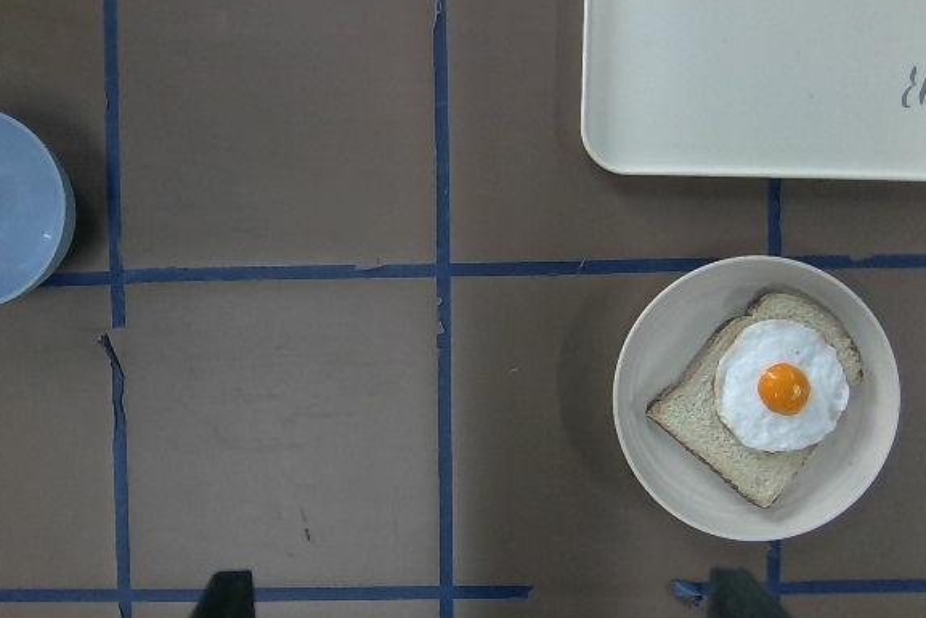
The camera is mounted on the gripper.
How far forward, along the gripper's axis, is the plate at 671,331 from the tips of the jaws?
roughly 375 mm

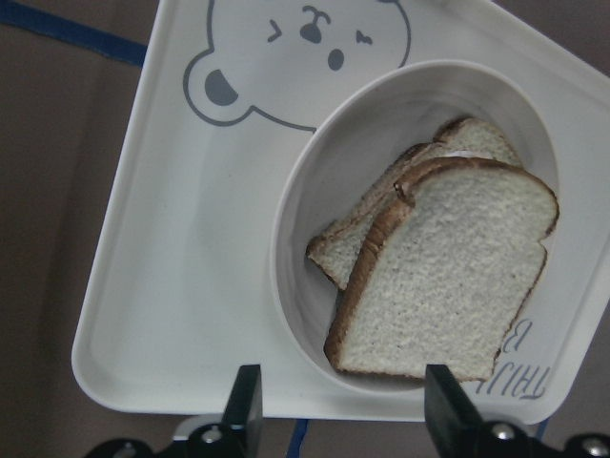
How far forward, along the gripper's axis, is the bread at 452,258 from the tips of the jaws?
roughly 82 mm

